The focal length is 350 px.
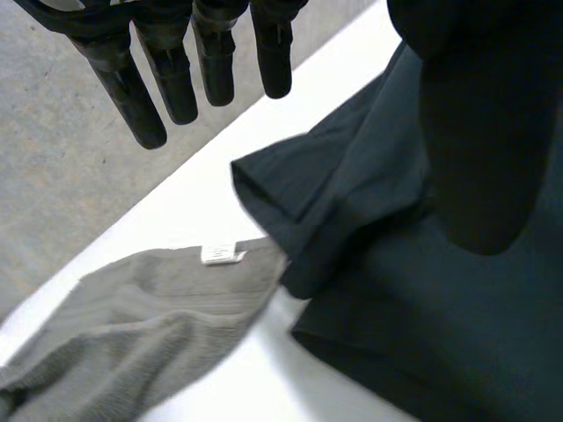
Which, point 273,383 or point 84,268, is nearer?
point 273,383

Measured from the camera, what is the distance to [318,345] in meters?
0.23

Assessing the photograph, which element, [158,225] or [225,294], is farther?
[158,225]

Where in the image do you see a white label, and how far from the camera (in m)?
(221,253), 0.350 m

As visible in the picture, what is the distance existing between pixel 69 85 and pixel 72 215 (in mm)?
235

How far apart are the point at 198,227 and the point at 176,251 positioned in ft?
0.15

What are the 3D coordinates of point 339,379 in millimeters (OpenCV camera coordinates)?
(35, 102, 211)

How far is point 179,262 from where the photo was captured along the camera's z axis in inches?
15.60

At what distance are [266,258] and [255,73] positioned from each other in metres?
0.53

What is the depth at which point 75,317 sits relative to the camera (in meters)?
0.43

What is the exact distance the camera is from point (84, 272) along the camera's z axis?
57.6 centimetres

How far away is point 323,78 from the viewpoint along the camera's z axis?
0.60m

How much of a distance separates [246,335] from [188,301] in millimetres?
88

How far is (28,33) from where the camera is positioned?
0.54 m

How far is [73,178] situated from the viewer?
2.068ft

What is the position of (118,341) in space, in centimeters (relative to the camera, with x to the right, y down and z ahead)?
(-14.2, 11.1, 29.8)

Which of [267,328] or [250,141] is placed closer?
[267,328]

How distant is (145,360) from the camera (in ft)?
0.89
